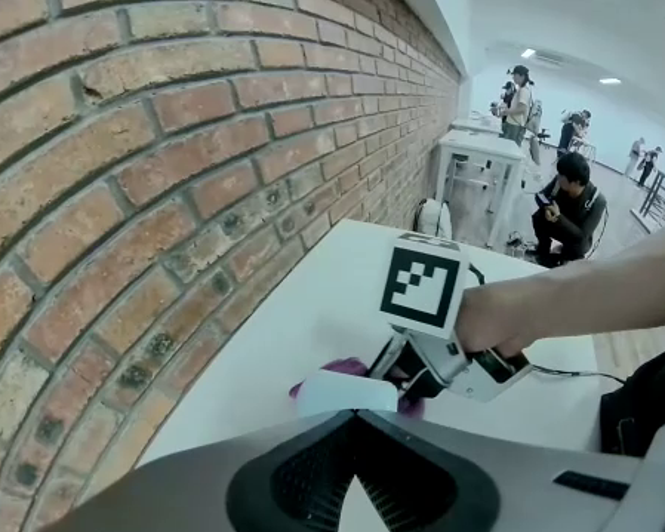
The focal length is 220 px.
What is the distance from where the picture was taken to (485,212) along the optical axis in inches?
88.89

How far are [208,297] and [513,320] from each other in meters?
0.372

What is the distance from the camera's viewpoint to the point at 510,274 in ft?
1.282

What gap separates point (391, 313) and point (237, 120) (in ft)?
1.101

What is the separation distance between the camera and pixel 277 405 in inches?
10.81

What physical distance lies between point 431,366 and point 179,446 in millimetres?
359

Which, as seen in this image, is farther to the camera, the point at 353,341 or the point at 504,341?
the point at 353,341

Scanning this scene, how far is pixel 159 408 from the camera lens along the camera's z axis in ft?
0.811

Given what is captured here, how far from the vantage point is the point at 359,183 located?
67.6 centimetres

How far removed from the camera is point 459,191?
2625mm

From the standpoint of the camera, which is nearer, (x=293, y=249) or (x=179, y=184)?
(x=179, y=184)

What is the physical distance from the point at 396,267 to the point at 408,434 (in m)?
0.117

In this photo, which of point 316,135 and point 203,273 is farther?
point 316,135

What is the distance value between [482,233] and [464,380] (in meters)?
2.330

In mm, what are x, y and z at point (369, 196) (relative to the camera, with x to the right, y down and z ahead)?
(125, -244, 770)

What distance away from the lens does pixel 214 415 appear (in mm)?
265

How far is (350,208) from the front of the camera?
2.169ft

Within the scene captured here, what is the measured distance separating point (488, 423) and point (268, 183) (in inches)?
19.78

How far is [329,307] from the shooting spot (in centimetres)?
39.9

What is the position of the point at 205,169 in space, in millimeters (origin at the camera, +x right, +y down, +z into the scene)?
(-168, -131, 276)

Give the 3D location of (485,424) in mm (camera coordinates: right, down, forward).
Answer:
(205, 208, 214)

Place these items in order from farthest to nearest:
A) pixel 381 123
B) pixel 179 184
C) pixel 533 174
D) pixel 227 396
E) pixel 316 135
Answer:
pixel 533 174 > pixel 381 123 > pixel 316 135 > pixel 227 396 > pixel 179 184

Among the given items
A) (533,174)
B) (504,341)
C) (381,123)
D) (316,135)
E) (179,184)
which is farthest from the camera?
(533,174)
